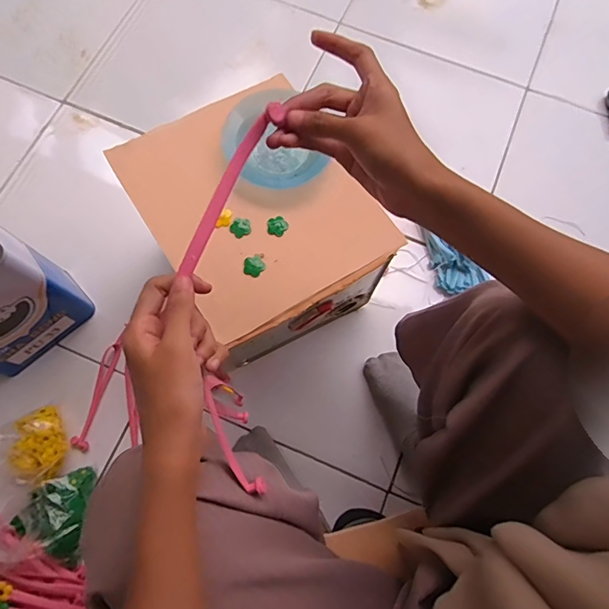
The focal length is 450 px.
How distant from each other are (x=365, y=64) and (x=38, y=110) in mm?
733

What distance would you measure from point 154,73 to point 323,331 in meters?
0.592

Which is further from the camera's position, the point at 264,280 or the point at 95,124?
the point at 95,124

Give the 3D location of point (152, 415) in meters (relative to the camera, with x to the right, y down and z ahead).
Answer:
(-0.092, 0.067, 0.270)

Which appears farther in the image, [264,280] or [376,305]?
[376,305]

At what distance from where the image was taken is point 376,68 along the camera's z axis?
31.3cm

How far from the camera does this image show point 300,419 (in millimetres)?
685

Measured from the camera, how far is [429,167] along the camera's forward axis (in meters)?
0.295

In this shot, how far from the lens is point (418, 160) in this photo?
29.6 centimetres

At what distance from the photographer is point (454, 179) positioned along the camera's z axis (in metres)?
0.293

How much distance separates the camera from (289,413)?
686 millimetres

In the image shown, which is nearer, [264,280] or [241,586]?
[241,586]

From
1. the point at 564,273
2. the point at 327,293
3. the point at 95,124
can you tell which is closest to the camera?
the point at 564,273

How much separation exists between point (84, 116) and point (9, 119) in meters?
0.122

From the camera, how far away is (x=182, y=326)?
28.3 centimetres

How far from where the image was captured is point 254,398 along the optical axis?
0.685 metres

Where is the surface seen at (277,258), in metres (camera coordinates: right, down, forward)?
(-0.030, -0.052, 0.498)

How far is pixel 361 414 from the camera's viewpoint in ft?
2.233

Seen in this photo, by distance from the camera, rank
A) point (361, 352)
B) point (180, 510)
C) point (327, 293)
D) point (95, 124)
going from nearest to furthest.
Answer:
1. point (180, 510)
2. point (327, 293)
3. point (361, 352)
4. point (95, 124)

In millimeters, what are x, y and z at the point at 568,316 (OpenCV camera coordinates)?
(182, 8, 308)

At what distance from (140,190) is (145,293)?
0.893 ft

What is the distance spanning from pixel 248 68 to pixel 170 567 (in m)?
0.833

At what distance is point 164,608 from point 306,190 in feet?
1.326
